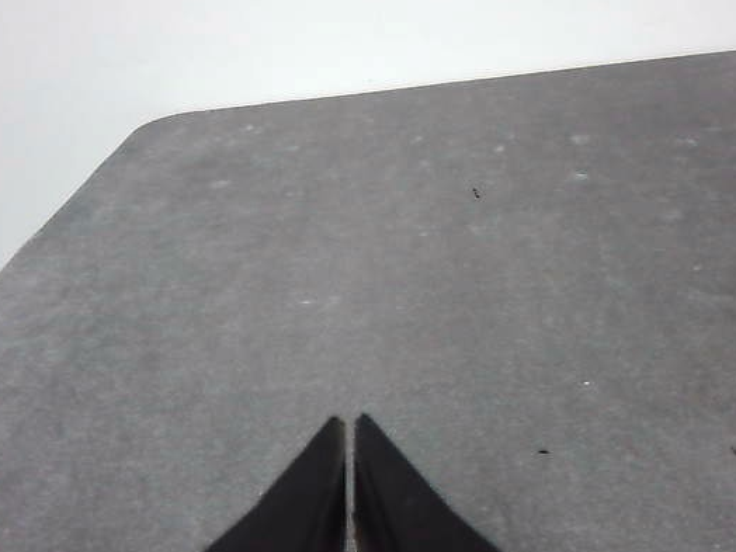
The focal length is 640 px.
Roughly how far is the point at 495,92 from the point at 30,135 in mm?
533

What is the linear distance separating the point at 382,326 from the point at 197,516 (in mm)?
139

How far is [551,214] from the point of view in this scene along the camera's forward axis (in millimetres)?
434

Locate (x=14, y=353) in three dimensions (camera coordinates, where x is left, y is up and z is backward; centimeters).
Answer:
(20.6, -4.5, -36.9)

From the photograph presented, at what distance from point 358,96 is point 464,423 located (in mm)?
504

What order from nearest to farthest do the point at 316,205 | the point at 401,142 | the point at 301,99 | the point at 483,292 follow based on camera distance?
1. the point at 483,292
2. the point at 316,205
3. the point at 401,142
4. the point at 301,99

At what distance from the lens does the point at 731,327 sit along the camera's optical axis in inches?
12.46

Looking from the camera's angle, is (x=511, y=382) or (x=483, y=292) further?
(x=483, y=292)

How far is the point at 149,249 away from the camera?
18.03 inches

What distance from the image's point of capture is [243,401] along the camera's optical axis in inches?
12.24

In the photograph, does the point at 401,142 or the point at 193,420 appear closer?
the point at 193,420

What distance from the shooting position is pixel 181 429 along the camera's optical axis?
11.78 inches

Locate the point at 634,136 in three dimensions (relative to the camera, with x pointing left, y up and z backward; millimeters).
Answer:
(-215, 113, -526)

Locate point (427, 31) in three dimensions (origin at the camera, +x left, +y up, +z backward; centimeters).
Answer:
(-6.3, 26.0, -68.4)

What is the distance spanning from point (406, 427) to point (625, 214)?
0.231 m

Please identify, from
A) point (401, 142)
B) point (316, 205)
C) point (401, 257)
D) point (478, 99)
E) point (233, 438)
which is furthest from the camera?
point (478, 99)

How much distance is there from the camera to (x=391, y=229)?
1.446 feet

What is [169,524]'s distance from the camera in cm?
25.5

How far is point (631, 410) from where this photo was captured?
27.9cm

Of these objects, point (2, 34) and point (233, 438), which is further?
point (2, 34)

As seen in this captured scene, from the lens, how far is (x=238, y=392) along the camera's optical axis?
1.041 ft

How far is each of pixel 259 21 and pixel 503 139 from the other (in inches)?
12.05

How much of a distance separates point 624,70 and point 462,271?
406 millimetres
